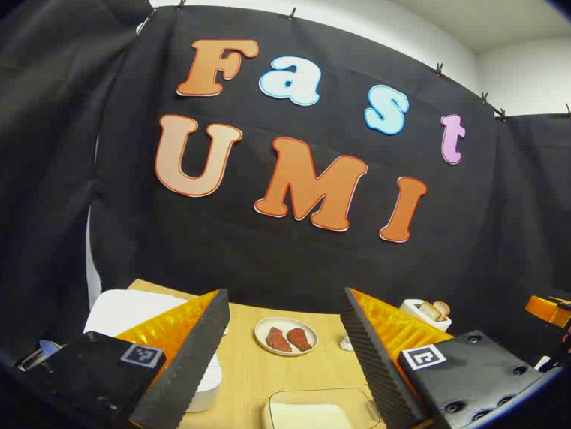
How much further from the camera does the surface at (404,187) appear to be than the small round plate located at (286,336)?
Estimated 6.6 inches.
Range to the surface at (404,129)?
Somewhere near 32.7 inches.
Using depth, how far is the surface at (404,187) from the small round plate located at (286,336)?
Straight line: 29.9 inches.
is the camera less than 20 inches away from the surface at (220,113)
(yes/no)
No
